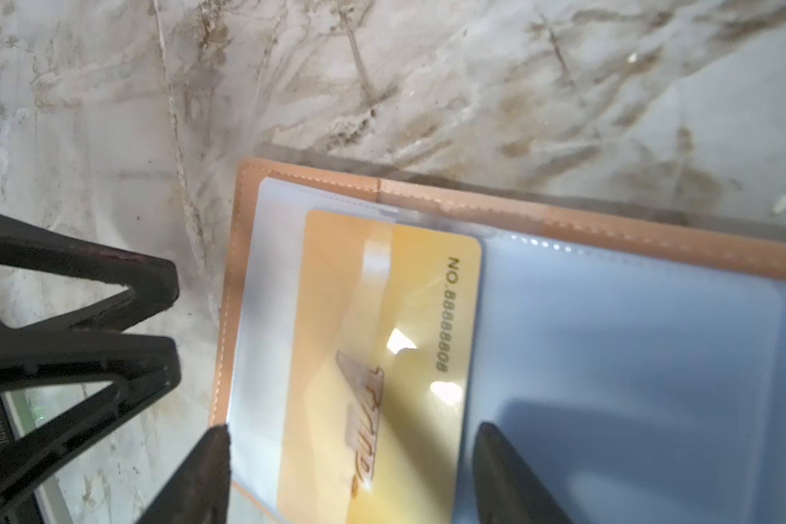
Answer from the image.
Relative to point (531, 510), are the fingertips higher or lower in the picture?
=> In the picture, the fingertips appear higher than point (531, 510).
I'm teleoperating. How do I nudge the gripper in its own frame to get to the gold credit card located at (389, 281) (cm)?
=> Looks like 0.9 centimeters to the right, 1.7 centimeters up and 3.4 centimeters forward.
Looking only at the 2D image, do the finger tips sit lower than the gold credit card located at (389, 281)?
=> Yes.
